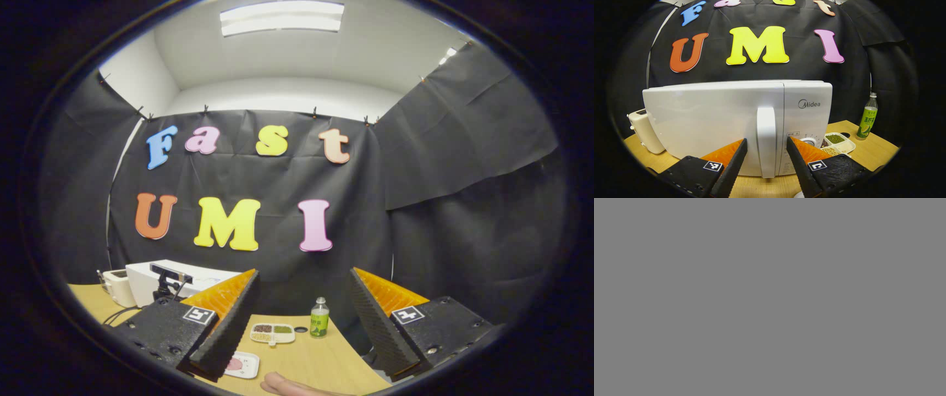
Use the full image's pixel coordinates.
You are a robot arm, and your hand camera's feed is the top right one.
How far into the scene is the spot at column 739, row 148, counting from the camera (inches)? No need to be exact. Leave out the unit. 4
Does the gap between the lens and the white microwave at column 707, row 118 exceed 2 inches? Yes.
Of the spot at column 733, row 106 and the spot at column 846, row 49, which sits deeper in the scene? spot at column 846, row 49
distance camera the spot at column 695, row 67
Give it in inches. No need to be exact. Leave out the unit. 18
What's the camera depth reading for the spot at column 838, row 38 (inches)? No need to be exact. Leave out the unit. 19
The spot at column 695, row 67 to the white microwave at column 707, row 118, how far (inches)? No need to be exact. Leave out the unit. 21
